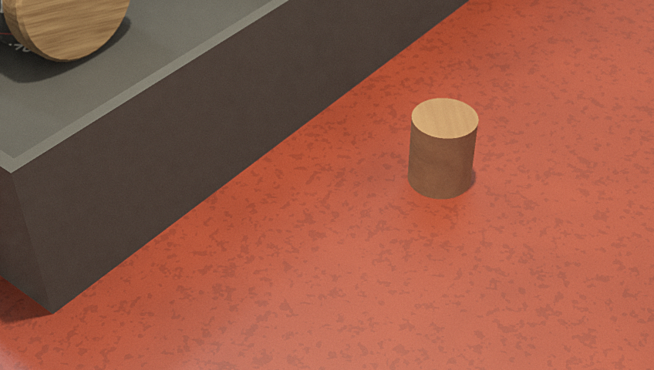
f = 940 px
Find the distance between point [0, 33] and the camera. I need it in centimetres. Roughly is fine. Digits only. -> 48
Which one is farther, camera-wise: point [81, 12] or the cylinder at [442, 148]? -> point [81, 12]
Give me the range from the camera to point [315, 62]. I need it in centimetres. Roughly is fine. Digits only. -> 46
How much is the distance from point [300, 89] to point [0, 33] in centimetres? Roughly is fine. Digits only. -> 16
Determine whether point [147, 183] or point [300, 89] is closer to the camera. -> point [147, 183]
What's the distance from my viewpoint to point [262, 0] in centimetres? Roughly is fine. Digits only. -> 56
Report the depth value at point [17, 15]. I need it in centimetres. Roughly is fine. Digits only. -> 46
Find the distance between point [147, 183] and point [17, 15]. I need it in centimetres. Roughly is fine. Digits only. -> 13
